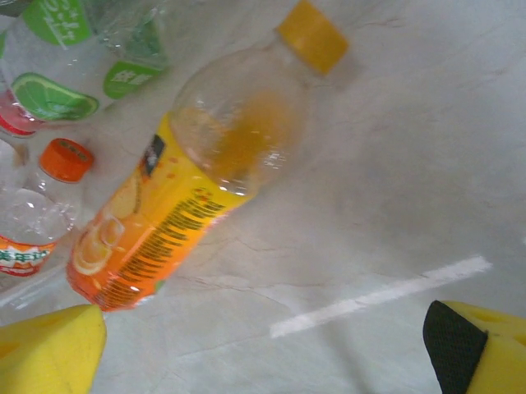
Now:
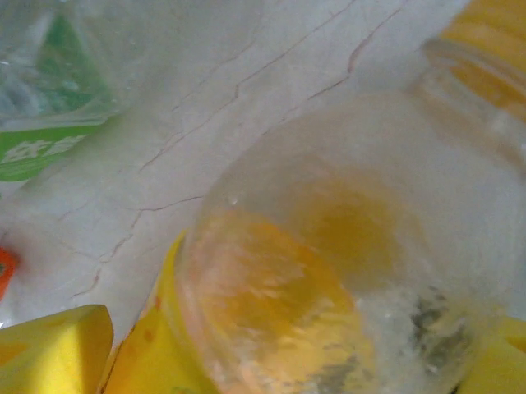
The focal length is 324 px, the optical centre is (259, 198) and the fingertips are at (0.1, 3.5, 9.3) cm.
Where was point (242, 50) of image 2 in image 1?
[238, 38]
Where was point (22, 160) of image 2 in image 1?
[119, 82]
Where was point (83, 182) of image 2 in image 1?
[141, 109]
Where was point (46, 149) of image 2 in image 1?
[131, 79]
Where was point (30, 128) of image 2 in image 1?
[130, 63]
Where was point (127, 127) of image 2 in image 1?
[173, 77]
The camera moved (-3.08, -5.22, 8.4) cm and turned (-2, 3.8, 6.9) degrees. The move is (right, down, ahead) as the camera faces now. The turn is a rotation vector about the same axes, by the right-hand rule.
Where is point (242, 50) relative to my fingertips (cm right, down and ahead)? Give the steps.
Match in image 1: (238, 38)
Lens distortion: small
With the camera's turn undone = (238, 38) rotated by (2, -3.8, -6.9) degrees = (195, 27)
Disparity in x = 195 − 242 = -47 px
Pixels from centre = 195 − 259 = -64 px
Depth = (focal length × move right − pixels from centre × move ahead) / disparity = (324 × (-3.08) − (-64) × 8.4) / (-47) = (-997.92 − (-537.6)) / (-47) = -460.32 / (-47) = 9.8 cm
Right of the camera = (x − centre x) × depth / focal length = (242 − 259) × 9.8 / 324 = -0.5 cm
Down from the camera = (y − centre y) × depth / focal length = (50 − 198) × 9.8 / 324 = -4.5 cm
Offset = (right, down, depth) − fingertips = (-0.5, -4.5, 9.8) − (0.1, 3.5, 9.3) = (-0.6, -8.0, 0.5) cm
Between the fingers? no
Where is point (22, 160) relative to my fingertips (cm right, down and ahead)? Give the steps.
Match in image 1: (119, 82)
Lens distortion: small
With the camera's turn undone = (119, 82) rotated by (2, -3.8, -6.9) degrees = (76, 85)
Disparity in y = 85 − 160 = -75 px
Pixels from centre = 85 − 198 = -113 px
Depth = (focal length × move down − pixels from centre × move ahead) / disparity = (324 × (-5.22) − (-113) × 8.4) / (-75) = (-1691.28 − (-949.2)) / (-75) = -742.08 / (-75) = 9.9 cm
Right of the camera = (x − centre x) × depth / focal length = (22 − 259) × 9.9 / 324 = -7.2 cm
Down from the camera = (y − centre y) × depth / focal length = (160 − 198) × 9.9 / 324 = -1.2 cm
Offset = (right, down, depth) − fingertips = (-7.2, -1.2, 9.9) − (0.1, 3.5, 9.3) = (-7.3, -4.7, 0.6) cm
Between the fingers? no
